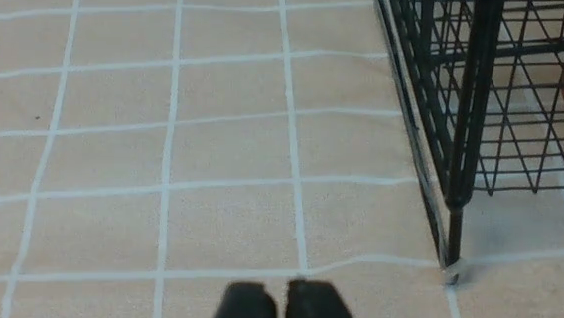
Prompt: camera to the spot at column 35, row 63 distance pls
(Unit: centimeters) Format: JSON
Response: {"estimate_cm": 38.9}

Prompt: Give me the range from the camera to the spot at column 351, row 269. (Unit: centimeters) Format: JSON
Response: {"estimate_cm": 29.9}

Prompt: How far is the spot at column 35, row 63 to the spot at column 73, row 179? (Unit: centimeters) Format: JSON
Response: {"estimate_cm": 8.0}

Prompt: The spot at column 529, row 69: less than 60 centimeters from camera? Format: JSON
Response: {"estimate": true}

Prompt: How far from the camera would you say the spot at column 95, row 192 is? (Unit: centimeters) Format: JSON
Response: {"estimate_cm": 32.8}

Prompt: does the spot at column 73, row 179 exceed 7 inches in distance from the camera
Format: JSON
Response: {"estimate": true}

